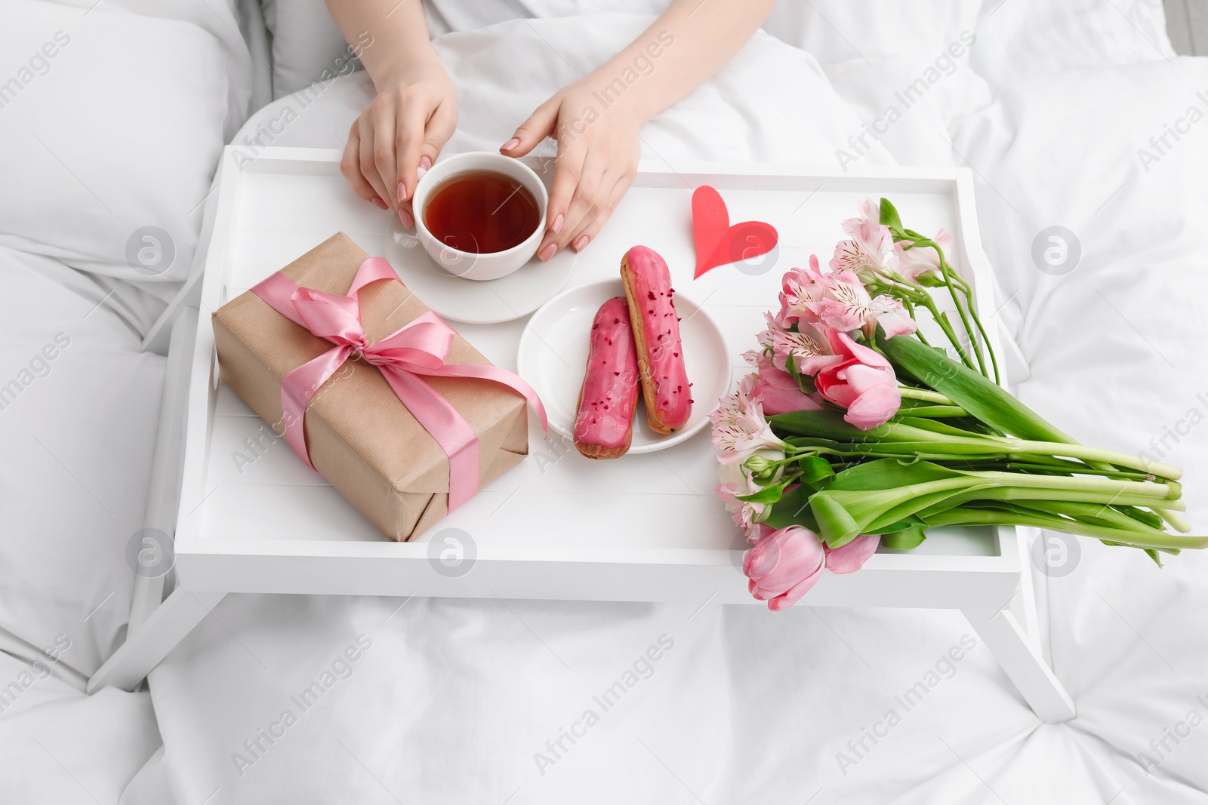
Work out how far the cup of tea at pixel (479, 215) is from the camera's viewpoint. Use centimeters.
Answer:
roughly 82.1 cm
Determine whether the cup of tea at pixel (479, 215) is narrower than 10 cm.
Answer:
yes
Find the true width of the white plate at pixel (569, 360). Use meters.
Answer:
roughly 0.138 m
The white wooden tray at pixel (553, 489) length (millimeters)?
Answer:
roughly 521 mm
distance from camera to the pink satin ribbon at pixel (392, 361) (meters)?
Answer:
roughly 0.732 m
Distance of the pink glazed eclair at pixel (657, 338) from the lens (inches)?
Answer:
roughly 30.4 in
